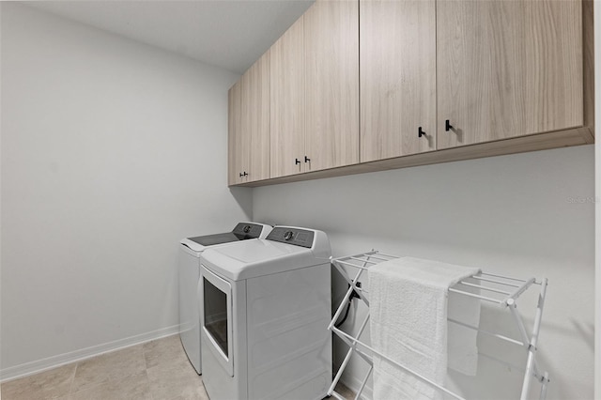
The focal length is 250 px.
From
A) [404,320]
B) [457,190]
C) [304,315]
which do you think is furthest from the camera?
[304,315]

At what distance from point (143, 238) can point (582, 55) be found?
263 centimetres

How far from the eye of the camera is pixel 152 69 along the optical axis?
2.20 metres

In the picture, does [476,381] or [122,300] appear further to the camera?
[122,300]

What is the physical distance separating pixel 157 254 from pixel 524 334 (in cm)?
241

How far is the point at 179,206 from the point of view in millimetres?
2318

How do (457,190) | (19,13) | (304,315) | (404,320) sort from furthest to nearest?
(19,13)
(304,315)
(457,190)
(404,320)

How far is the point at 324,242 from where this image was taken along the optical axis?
160 centimetres

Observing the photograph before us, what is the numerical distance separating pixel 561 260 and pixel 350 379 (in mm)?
1320

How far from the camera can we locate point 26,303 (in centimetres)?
174

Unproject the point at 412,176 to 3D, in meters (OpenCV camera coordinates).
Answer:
(0.59, -0.12, 1.33)

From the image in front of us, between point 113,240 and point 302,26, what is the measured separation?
2.10 m

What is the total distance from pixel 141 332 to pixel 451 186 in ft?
8.39

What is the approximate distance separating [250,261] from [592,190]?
4.39 ft

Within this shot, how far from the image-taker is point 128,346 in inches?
81.9

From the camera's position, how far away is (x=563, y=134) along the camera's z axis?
2.30 feet

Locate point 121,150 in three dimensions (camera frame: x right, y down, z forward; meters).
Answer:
(-1.46, -0.40, 2.06)

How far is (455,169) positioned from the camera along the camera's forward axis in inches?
45.6

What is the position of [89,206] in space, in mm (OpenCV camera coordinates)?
(-1616, 47, 1939)

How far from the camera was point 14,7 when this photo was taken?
1.71 m

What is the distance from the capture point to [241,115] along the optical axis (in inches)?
88.4

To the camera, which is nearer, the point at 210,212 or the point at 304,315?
the point at 304,315

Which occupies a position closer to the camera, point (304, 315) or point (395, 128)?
point (395, 128)
